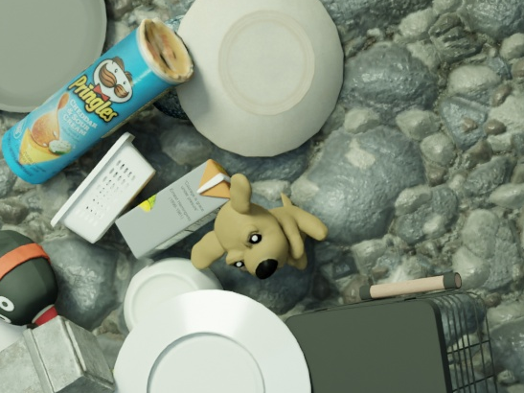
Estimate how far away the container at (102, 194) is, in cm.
96.3
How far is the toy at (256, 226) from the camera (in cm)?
90.6
